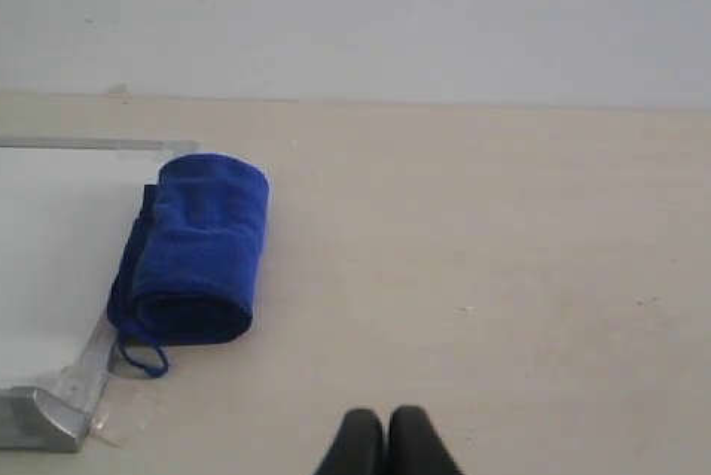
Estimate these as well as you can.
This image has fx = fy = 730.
**To group a napkin with the blue cloth seen at (183, 286), which side of the photo, left or right, should it be placed on?**
left

**Between saying the whiteboard seen at (23, 227) is on the photo's right and saying it is on the photo's left, which is accurate, the first or the second?**
the second

